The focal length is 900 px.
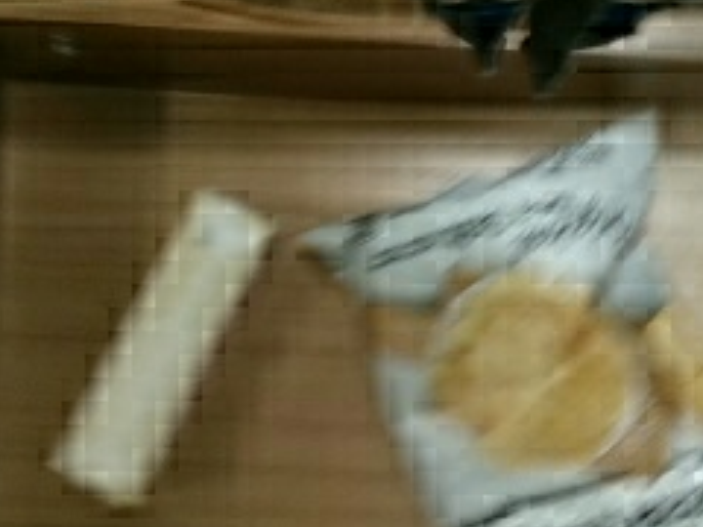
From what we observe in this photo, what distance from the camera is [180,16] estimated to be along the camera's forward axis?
28.7 cm

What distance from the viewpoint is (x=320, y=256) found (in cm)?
35.5

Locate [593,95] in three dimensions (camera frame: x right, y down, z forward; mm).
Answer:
(90, -63, 335)

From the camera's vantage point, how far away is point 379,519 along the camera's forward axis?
0.348 metres

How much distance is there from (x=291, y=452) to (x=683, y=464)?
143 millimetres

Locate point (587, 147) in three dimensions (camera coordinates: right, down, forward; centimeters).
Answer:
(7.9, -3.9, 30.4)

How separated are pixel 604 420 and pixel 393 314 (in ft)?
0.260

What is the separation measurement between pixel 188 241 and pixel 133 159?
0.058 meters

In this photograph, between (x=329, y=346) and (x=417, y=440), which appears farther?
(x=329, y=346)

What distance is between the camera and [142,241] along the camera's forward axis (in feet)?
1.197

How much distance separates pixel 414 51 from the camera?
11.64 inches

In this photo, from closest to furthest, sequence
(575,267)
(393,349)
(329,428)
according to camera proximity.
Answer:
(575,267)
(393,349)
(329,428)

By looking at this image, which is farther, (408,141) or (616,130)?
(408,141)

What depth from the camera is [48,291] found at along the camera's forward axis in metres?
0.369

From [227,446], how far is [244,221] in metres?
0.092

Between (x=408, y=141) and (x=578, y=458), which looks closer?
(x=578, y=458)

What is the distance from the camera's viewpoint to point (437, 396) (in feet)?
1.047

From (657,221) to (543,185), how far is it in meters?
0.062

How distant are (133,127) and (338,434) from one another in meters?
0.149

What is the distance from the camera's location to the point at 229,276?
328 mm

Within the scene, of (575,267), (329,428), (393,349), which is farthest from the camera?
(329,428)

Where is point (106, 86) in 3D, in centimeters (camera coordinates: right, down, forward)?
(-10.1, -7.3, 36.9)

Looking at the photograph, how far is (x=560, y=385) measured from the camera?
0.300 metres
